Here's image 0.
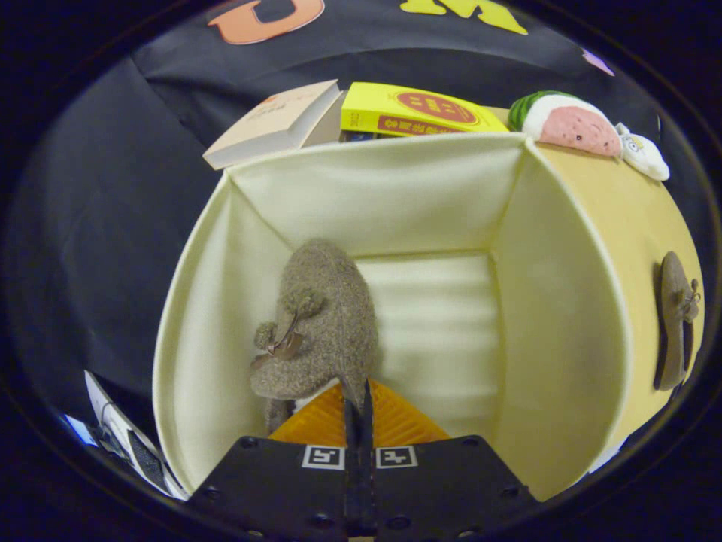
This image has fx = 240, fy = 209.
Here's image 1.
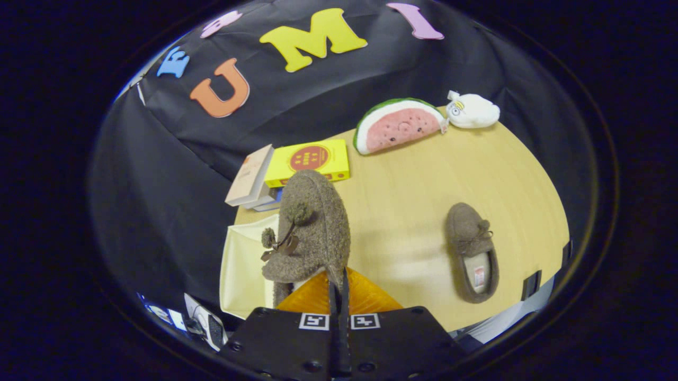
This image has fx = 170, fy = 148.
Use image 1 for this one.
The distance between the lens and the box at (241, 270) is 0.322 m.
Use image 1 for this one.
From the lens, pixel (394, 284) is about 0.287 m away.
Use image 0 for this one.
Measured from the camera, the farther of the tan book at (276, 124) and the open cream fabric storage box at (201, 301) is the tan book.
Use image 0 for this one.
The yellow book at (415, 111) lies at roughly 0.251 m from the camera.
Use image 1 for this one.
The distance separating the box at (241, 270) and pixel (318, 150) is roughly 0.476 m.
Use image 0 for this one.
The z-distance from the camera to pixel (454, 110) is 0.277 m.
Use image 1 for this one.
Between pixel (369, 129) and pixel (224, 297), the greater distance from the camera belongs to pixel (369, 129).
